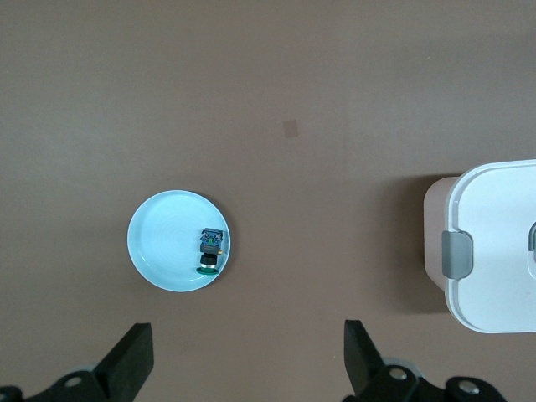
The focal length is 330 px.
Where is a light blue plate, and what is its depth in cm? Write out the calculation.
Pixel: (166, 225)
Edges: (178, 190), (178, 291)
Size in pixels = 291 - 190 = 101 px
True size: about 18.3 cm
Depth = focal length * true size / size in pixels = 330 * 18.3 / 101 = 59.8 cm
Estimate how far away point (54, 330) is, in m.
0.619
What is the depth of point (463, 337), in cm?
60.2
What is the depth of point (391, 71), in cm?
55.4
